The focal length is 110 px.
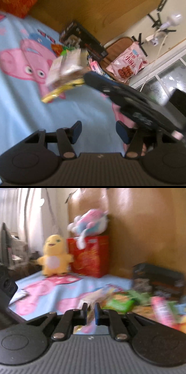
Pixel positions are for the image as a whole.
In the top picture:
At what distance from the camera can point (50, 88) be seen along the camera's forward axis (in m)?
0.181

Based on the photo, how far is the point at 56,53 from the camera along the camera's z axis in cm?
26.1

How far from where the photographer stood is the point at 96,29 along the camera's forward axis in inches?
17.46

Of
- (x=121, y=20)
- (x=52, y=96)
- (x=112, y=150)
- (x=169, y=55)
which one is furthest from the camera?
(x=169, y=55)

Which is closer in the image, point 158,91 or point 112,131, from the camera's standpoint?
point 112,131

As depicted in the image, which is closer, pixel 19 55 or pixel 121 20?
pixel 19 55

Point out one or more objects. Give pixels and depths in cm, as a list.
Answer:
- bed (12,100): 11.0 cm
- black box (86,38): 34.6 cm

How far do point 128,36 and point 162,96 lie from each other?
1.570ft

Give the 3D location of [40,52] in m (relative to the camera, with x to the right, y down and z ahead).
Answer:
(-0.123, -0.095, 0.215)

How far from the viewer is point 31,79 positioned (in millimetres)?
160

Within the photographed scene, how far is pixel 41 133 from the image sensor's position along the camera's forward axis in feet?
0.269

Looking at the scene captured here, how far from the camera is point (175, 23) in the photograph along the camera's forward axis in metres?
0.327

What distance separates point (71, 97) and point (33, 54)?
0.417ft

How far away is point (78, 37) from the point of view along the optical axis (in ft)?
1.096

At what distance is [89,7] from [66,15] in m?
0.103

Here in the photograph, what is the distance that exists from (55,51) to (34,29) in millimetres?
118

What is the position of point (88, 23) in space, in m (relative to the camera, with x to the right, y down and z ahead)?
(-0.025, -0.318, 0.412)

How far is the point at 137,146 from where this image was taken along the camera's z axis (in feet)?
0.206
